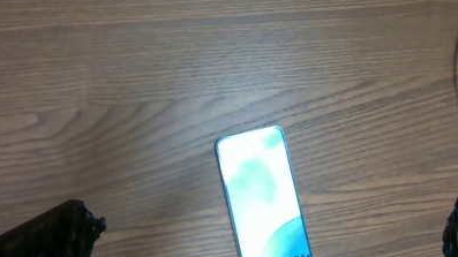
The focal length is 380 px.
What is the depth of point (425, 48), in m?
0.496
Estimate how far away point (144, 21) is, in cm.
41.0
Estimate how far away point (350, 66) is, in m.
0.463
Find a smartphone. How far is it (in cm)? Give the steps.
Location: (271, 239)
Edge pixels: (229, 214), (298, 199)
Span in the image = √((298 − 229)² + (214 − 199)²) = 71 px
True span ≈ 7.6 cm
Distance from the camera = focal length × true span / span in the image = 380 × 7.6 / 71 = 40.7 cm
